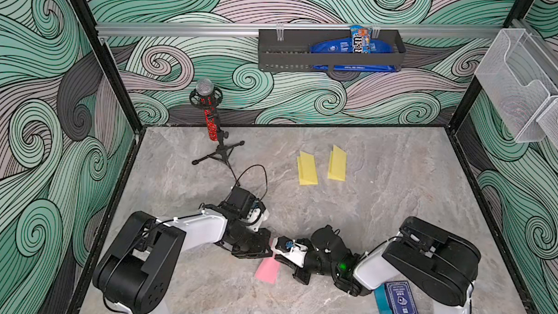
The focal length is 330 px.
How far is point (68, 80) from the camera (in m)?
0.88
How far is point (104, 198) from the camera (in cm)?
105.9
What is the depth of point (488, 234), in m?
0.96
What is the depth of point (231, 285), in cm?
86.6
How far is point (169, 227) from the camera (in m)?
0.52
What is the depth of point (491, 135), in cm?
106.5
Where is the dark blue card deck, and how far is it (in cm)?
(400, 297), 82.3 cm
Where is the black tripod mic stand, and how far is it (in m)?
(210, 97), 0.979 m
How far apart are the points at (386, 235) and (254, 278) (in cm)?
39.4
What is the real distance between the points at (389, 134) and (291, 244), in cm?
63.9
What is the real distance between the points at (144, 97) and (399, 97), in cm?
90.8
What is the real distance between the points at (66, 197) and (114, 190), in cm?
24.3
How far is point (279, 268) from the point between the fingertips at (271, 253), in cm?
4.7
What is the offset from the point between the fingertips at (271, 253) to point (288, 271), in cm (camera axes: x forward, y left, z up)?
-2.7, -4.6, -3.8
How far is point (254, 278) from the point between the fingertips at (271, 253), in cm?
8.0
